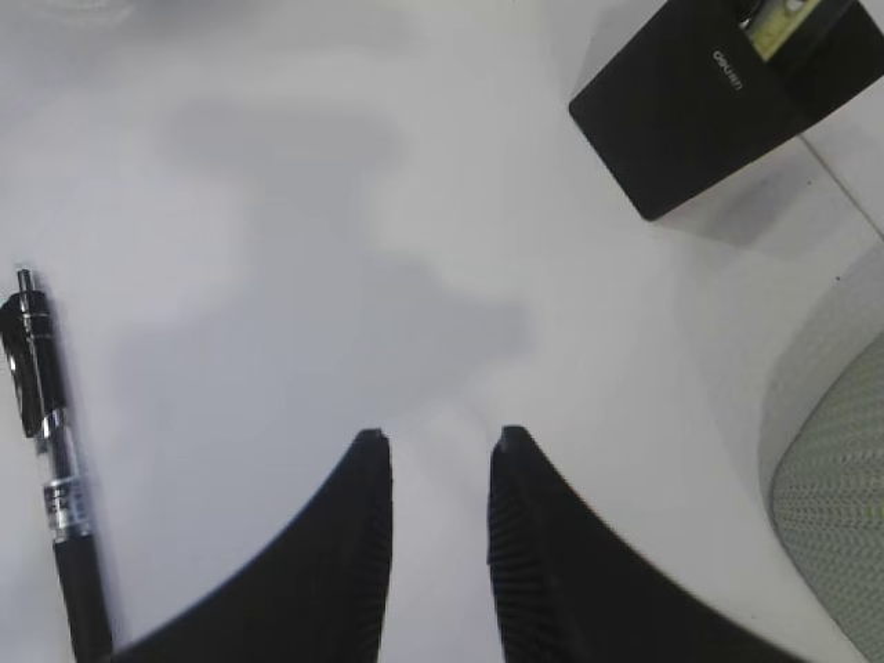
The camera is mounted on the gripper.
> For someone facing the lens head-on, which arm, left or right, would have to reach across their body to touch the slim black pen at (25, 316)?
left
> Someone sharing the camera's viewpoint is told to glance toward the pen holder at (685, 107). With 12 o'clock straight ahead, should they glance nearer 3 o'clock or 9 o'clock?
3 o'clock
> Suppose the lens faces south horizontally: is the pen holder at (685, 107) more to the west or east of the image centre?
west
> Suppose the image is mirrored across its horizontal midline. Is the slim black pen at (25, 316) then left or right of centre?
left
